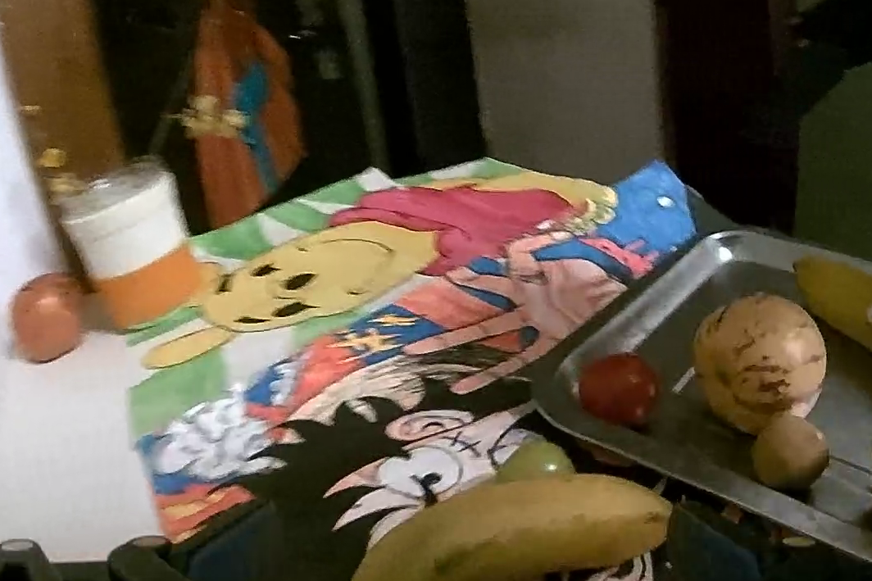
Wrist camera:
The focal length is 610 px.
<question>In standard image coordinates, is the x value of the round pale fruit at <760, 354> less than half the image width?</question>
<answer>no</answer>
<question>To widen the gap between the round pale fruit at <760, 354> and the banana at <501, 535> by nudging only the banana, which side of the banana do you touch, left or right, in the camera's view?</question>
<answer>right</answer>
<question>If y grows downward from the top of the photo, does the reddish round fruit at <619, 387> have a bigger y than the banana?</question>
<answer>no</answer>
